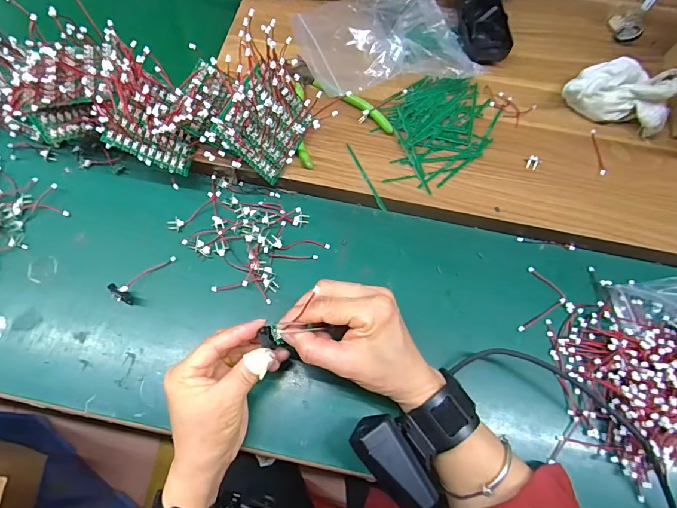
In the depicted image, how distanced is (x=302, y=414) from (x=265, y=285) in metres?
0.124

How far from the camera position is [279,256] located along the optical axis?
0.407 meters

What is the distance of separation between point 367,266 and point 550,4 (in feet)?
1.401

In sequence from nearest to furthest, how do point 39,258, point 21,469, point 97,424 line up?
point 39,258 < point 21,469 < point 97,424

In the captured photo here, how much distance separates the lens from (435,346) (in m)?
0.398

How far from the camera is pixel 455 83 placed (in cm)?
46.9

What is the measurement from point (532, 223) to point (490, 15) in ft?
0.849

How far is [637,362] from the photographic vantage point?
38.0 centimetres

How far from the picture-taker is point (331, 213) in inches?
17.02

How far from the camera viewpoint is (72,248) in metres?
0.397

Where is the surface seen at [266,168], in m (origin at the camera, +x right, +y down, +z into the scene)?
(-0.072, -0.085, 0.396)

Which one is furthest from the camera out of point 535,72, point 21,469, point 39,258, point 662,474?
point 21,469

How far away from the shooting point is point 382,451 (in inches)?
11.44

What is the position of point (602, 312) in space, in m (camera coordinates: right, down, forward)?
(0.255, 0.057, 0.408)

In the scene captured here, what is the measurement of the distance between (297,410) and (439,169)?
10.97 inches

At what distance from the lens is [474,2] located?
0.497 m

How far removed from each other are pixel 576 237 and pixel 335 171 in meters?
0.255

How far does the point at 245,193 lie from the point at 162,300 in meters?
0.141

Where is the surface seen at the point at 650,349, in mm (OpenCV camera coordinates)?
(278, 85, 380)

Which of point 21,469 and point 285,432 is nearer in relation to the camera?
point 285,432

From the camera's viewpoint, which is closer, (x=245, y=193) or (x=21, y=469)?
(x=245, y=193)

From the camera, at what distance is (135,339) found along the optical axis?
371 millimetres

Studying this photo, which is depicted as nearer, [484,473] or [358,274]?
[484,473]
